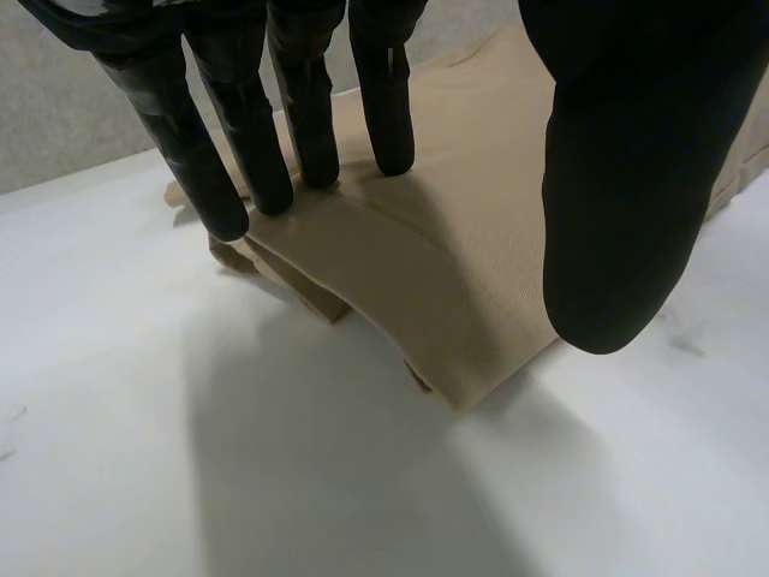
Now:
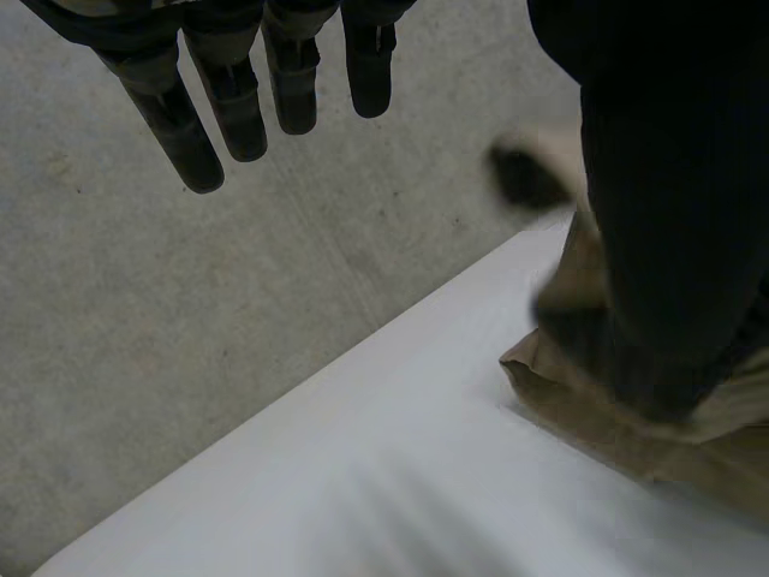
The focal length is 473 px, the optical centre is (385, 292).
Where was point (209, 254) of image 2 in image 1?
out of view
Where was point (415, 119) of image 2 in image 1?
out of view
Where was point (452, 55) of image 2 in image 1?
out of view
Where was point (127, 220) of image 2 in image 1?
out of view
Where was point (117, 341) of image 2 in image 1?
out of view
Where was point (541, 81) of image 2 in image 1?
out of view
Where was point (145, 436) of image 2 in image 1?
[25, 133]
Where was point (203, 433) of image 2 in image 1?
[91, 150]
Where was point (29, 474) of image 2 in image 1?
out of view
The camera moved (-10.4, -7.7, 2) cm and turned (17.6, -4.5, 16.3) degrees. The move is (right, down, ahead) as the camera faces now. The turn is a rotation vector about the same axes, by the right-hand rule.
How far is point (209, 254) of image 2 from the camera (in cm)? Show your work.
Same point in image 1: out of view, so can't triangulate
Depth by eye ≈ 65.0 cm
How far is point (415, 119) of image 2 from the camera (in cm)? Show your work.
Same point in image 1: out of view, so can't triangulate
Depth by eye ≈ 75.5 cm
